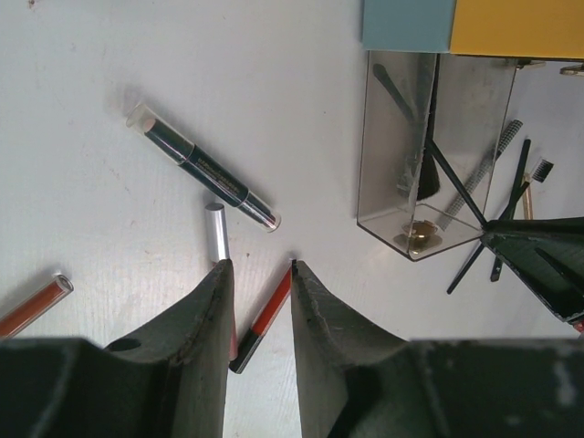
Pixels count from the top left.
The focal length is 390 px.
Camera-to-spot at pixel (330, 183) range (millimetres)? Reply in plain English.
Estimated at 310 mm.

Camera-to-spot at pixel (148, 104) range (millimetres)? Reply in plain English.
Estimated at 219 mm.

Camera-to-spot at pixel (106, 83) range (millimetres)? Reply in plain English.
Estimated at 204 mm.

